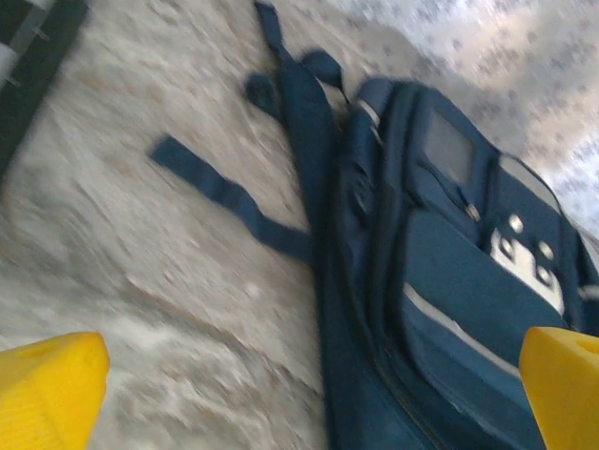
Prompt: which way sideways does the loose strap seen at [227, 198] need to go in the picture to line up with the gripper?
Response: right

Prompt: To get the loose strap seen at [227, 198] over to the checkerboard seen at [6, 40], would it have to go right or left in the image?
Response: left

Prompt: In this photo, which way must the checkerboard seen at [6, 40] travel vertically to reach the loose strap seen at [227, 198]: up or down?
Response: down

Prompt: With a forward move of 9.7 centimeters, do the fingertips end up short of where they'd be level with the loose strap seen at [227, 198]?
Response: yep

